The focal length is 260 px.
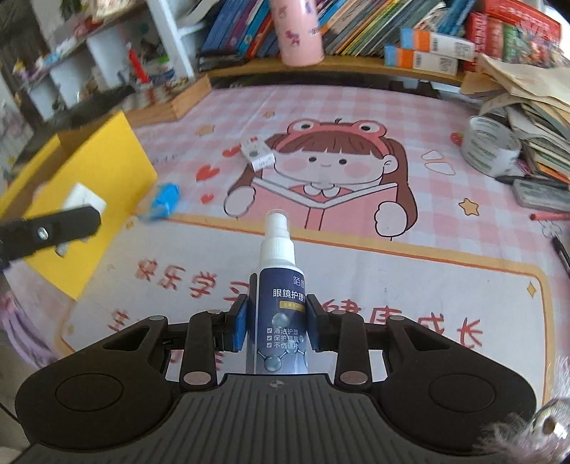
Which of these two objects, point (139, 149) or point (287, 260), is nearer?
point (287, 260)

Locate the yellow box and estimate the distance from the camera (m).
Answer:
[107, 171], 0.271 m

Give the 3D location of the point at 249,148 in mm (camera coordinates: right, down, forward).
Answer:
(-33, -113, 326)

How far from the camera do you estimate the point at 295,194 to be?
28.0cm

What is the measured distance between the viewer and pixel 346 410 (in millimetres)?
46

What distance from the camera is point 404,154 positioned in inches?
11.43

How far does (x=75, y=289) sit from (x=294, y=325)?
0.28 metres

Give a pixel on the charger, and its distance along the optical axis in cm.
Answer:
(84, 196), 12.7 cm

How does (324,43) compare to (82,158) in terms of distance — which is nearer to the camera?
(82,158)

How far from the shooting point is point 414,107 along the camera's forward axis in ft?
1.17

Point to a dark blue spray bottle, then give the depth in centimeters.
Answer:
(280, 314), 11.4 centimeters

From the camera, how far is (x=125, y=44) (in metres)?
0.67

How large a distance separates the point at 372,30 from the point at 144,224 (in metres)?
0.53

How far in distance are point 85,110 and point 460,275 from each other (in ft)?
3.41

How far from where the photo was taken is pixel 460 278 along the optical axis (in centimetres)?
18.6

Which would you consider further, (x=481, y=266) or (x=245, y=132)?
(x=245, y=132)

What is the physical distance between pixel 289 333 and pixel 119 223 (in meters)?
0.29

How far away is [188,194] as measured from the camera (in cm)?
31.7

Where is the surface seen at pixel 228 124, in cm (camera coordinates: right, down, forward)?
(-7.7, -18.7, 41.0)

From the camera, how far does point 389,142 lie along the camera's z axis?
30.9cm
